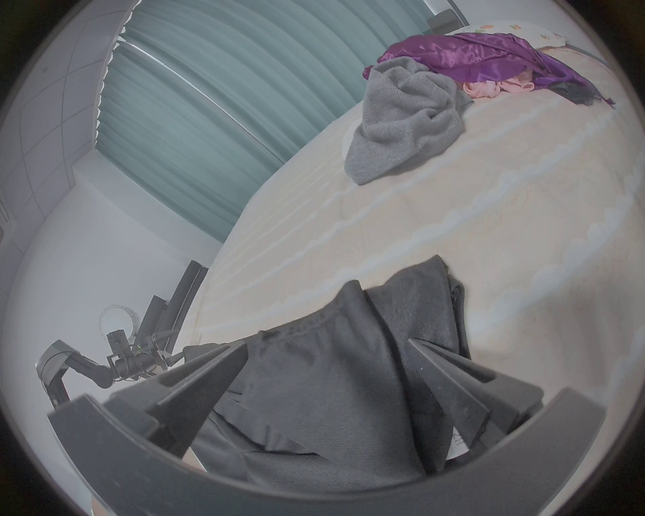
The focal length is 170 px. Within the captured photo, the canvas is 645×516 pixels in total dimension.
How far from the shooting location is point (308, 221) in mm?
293

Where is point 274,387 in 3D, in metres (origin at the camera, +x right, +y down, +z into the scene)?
(-0.047, 0.124, 0.139)

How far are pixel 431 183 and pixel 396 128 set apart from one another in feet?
0.25

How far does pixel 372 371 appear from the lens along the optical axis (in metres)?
0.09

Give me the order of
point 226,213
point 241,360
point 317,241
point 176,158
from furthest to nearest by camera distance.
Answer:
point 226,213
point 176,158
point 317,241
point 241,360

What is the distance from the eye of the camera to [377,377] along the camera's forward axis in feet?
0.29

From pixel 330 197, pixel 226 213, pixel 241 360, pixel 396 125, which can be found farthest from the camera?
pixel 226 213

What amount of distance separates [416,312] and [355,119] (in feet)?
2.16

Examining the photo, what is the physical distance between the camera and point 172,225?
68.90 inches

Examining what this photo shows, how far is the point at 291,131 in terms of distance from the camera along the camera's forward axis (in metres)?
1.21

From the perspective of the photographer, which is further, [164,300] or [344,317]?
[164,300]

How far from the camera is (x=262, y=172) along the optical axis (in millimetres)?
1536

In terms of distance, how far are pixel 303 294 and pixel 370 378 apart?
12.4 centimetres

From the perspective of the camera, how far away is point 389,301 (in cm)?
11.5

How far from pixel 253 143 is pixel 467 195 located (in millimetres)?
1699

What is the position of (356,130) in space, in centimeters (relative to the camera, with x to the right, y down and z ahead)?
(5.2, -19.8, 23.1)

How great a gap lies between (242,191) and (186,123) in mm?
921

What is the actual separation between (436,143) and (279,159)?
156.7cm

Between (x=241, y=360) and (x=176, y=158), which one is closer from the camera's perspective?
(x=241, y=360)

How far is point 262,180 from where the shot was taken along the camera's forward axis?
5.244 ft

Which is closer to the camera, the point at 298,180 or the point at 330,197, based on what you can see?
the point at 330,197

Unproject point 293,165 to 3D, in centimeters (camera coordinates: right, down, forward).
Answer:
(-13.8, -42.6, 73.9)

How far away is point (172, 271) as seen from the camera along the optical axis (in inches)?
66.71
